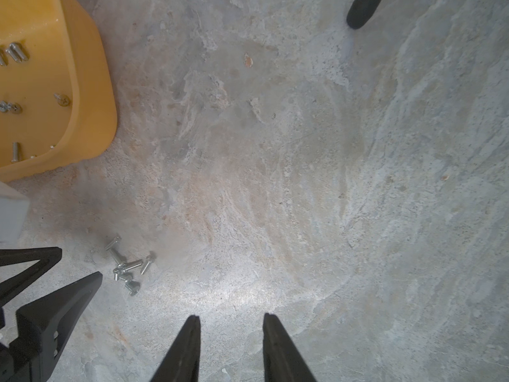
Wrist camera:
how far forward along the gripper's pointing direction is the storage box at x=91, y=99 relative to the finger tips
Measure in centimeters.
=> 13.5 centimeters
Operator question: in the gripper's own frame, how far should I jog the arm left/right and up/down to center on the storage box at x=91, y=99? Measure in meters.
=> 0.121 meters left, 0.080 meters up
